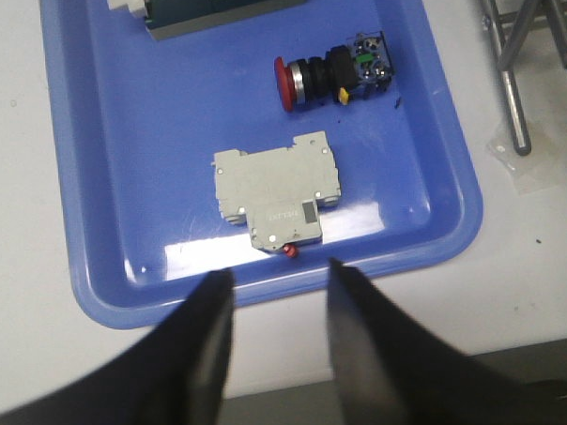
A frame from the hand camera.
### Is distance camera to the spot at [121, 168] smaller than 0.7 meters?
Yep

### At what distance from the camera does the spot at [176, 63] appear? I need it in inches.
Roughly 13.7 inches from the viewpoint.

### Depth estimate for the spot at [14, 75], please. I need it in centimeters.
Estimated at 35.9 centimeters.

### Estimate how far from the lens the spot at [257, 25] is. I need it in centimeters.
34.9 centimeters from the camera.

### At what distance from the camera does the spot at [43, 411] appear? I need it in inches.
2.5 inches from the camera.

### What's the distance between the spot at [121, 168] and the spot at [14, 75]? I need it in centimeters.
Estimated: 12.1 centimeters.

